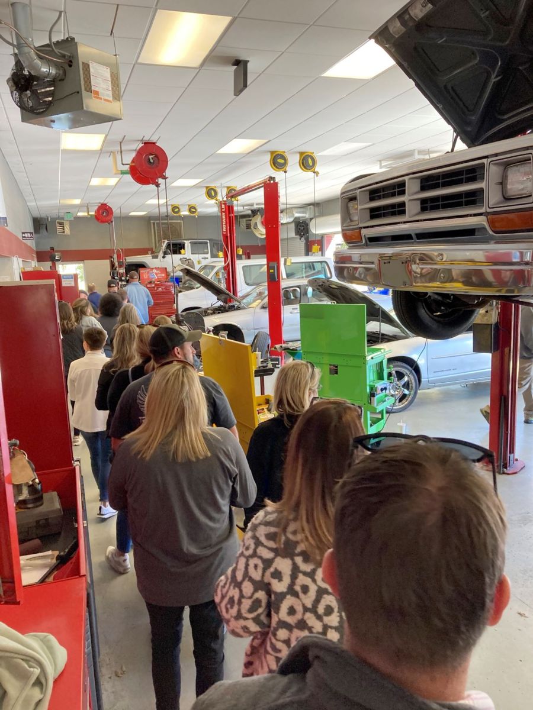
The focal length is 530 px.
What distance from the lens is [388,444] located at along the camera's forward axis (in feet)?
3.52

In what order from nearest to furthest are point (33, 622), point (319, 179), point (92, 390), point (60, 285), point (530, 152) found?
point (33, 622) → point (530, 152) → point (92, 390) → point (60, 285) → point (319, 179)

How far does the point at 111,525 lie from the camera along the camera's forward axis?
4.35 meters

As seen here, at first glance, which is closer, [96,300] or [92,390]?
[92,390]

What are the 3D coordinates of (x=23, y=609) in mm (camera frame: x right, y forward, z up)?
(-769, 1676, -809)

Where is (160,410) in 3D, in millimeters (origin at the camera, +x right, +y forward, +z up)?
(-430, 2150, -228)

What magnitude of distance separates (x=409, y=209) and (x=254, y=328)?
298 inches

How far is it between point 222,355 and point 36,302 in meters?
1.86

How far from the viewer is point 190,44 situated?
17.9 feet

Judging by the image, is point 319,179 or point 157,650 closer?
point 157,650

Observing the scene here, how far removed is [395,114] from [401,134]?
1.76 meters

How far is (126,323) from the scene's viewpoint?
402cm

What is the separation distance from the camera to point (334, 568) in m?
0.77

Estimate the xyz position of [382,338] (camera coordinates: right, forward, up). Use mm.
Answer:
(1606, 7332, 226)

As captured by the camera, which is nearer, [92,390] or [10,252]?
[92,390]

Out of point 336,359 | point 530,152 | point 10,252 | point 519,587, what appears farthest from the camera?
point 10,252

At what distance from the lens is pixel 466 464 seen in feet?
2.52

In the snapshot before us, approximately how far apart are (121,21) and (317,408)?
15.4ft

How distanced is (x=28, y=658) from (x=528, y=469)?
479 cm

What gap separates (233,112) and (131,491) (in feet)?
24.4

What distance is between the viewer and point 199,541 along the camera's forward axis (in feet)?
7.06

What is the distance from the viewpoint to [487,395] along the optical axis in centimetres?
767

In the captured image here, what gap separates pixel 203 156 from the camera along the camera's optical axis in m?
11.5
